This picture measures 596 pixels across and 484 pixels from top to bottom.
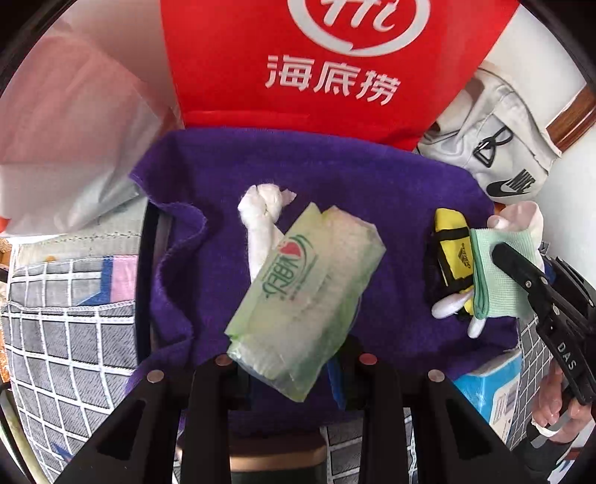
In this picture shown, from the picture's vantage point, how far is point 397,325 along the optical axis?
0.167 metres

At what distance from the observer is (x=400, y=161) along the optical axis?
0.622ft

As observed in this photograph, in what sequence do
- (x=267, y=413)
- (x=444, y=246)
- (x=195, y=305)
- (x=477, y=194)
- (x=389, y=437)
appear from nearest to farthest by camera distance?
1. (x=389, y=437)
2. (x=267, y=413)
3. (x=195, y=305)
4. (x=444, y=246)
5. (x=477, y=194)

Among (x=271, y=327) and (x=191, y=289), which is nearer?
(x=271, y=327)

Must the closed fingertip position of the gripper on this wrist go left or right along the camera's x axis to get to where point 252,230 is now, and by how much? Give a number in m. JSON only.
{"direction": "left", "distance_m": 0.028}

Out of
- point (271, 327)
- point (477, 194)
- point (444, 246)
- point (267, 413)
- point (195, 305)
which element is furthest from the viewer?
point (477, 194)

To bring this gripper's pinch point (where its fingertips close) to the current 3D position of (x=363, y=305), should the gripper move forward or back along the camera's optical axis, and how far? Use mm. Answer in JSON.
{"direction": "forward", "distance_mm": 37}

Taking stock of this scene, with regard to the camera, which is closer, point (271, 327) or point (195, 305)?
point (271, 327)

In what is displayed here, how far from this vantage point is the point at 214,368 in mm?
72

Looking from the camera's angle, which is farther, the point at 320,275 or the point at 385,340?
the point at 385,340

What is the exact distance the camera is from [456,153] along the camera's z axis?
7.84 inches

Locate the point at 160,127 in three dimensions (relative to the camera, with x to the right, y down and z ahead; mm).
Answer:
(-113, -111, 145)

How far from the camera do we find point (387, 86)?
124mm

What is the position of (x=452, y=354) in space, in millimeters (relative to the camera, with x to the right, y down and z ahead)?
(151, 91, 166)

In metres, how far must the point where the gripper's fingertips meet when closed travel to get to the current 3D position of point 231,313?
0.045

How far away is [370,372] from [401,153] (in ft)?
0.648

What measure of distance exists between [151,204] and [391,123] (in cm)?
20.1

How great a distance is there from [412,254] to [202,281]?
0.177 metres

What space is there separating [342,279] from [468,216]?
0.229m

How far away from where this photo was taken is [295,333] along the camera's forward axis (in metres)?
0.072

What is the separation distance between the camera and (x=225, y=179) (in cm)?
16.9

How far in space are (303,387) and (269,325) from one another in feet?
0.089

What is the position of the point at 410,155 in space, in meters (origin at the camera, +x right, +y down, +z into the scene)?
(0.115, -0.103, 0.189)

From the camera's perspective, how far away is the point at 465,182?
202 mm

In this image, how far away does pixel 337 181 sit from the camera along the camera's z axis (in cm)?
19.2

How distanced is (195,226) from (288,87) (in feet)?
0.391

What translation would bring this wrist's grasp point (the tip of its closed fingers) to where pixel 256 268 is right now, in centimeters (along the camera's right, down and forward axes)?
(-2.5, -2.9, 1.9)
